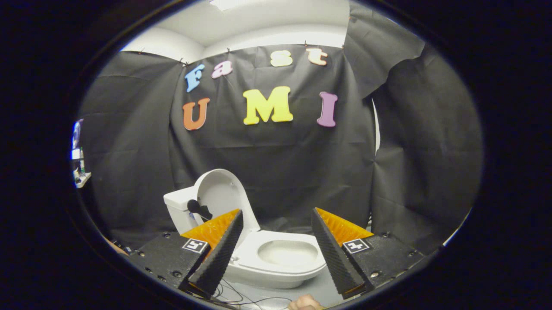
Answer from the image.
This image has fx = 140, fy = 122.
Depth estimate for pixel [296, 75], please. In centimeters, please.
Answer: Roughly 101.0 cm from the viewpoint.
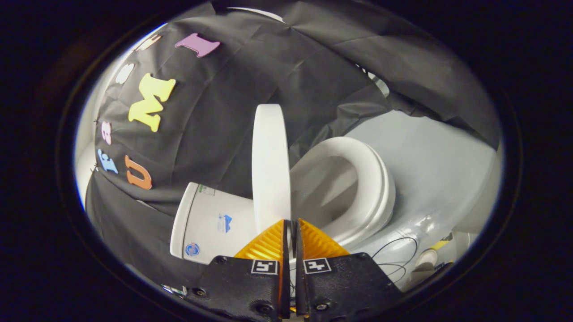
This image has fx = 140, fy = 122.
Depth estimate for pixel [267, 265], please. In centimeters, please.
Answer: Roughly 6.0 cm from the viewpoint.
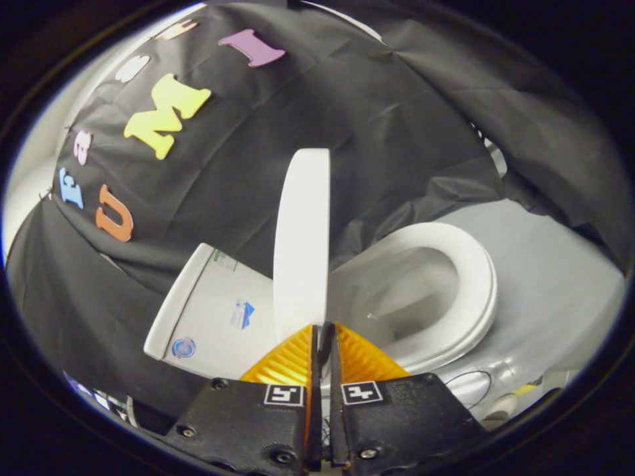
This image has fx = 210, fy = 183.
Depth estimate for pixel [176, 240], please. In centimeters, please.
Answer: Roughly 93.1 cm from the viewpoint.
